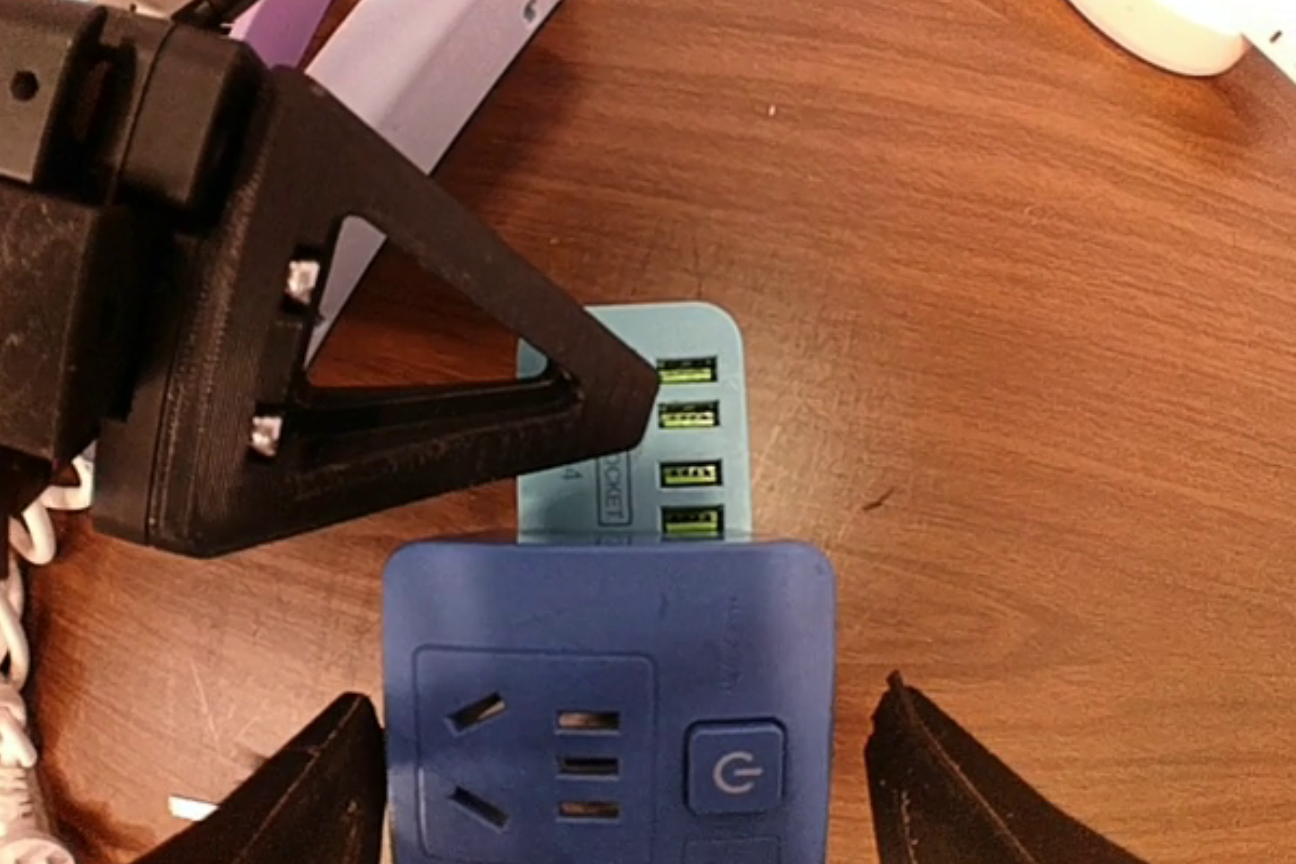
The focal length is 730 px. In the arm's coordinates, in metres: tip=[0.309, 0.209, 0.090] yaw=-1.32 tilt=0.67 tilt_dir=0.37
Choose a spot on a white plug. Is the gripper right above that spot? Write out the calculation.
White plug: pixel (428, 39)
Where the gripper would land: (626, 739)
Offset right in the image: about -0.050 m
Offset up in the image: about 0.144 m
Image right, in the arm's axes = (cos(yaw), sin(yaw)) = (cos(-1.32), sin(-1.32)) = (0.248, -0.969)
Image up, in the arm's axes = (-sin(yaw), cos(yaw)) = (0.969, 0.248)
Move = offset right * image right + offset up * image up = -0.050 * (0.248, -0.969) + 0.144 * (0.969, 0.248) = (0.127, 0.084) m
New position = tip + move = (0.309, 0.209) + (0.127, 0.084) = (0.436, 0.293) m
Distance to move = sqrt(0.127^2 + 0.084^2) = 0.152 m
Lined up (within 0.02 m)? 0.152 >= 0.02, so no
